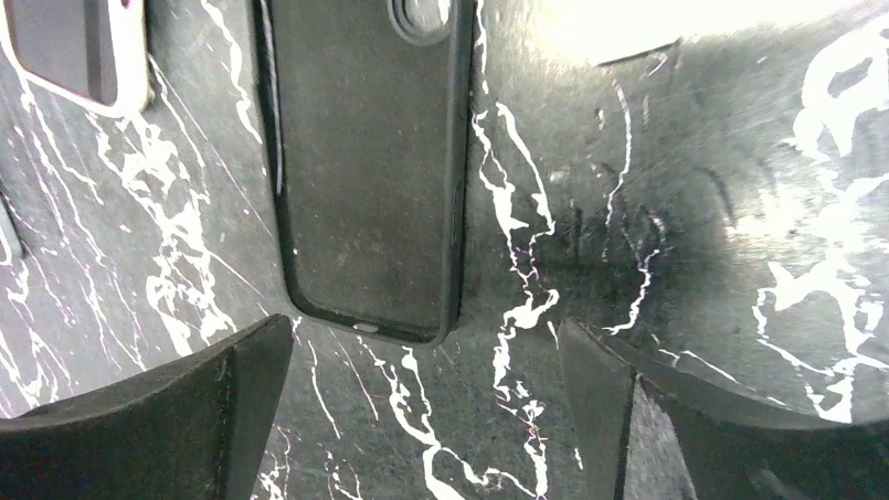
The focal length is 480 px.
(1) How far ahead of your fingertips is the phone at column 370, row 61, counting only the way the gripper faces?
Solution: 7.0 cm
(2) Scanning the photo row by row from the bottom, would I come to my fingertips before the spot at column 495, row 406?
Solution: nope
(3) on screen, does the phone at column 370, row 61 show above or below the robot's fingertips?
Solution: above
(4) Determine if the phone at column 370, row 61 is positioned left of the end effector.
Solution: yep
